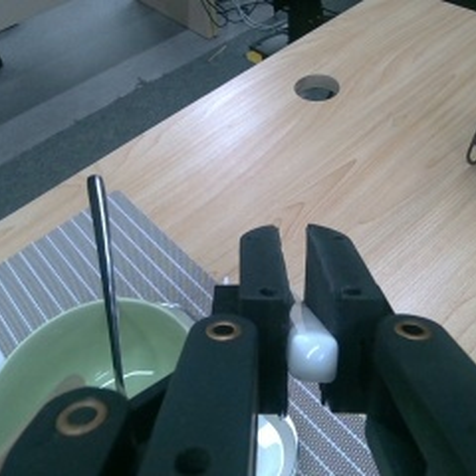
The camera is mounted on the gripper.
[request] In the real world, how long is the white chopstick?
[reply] 0.5in.
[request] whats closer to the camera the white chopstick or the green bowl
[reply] The white chopstick.
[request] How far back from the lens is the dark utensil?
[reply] 9.9in.
